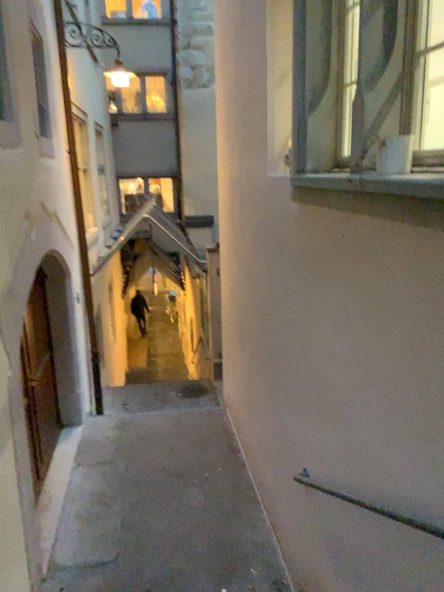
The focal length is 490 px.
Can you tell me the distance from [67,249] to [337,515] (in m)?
3.60

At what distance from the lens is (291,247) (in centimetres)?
297

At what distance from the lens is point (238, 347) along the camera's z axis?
4.95 m

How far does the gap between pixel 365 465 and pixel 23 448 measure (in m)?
1.96

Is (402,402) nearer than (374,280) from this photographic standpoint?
Yes

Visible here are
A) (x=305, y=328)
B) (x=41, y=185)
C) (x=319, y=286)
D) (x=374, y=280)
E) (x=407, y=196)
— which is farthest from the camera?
(x=41, y=185)

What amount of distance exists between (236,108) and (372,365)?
341cm

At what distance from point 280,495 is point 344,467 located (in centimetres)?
142

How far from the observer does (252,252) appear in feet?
13.4

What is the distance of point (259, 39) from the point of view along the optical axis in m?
3.46

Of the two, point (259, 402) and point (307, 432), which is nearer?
point (307, 432)

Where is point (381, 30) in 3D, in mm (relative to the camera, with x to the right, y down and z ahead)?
(627, -1013, 1916)

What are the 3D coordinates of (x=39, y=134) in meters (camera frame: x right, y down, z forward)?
(-1.44, -1.23, 3.89)

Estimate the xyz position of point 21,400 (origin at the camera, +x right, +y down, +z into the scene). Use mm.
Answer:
(-1174, 648, 2877)

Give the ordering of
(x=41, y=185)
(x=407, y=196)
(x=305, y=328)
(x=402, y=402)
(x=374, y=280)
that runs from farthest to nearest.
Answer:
(x=41, y=185)
(x=305, y=328)
(x=374, y=280)
(x=402, y=402)
(x=407, y=196)

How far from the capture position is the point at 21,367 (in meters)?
3.02

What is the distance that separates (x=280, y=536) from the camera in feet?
11.9

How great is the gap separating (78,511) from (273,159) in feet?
10.9

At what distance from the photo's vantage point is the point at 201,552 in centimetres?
369

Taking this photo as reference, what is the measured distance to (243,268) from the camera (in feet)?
14.7

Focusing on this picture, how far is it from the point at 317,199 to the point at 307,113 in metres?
0.54

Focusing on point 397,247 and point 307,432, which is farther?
point 307,432

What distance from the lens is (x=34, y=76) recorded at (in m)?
3.82
